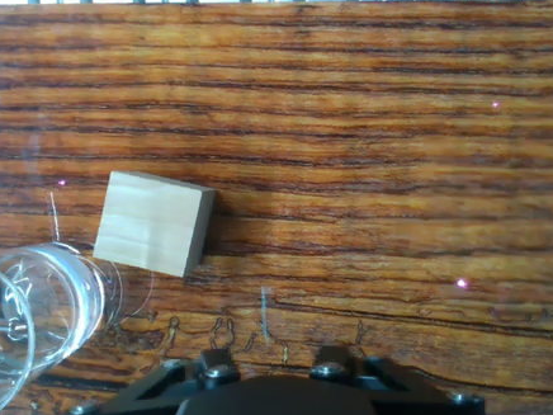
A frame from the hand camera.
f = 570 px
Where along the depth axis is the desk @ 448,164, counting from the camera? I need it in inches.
About 16.1 in
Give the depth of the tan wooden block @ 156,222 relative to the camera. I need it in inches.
About 14.3 in
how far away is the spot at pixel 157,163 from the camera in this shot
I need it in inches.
About 16.6 in
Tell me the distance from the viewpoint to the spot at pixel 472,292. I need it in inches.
About 16.1 in
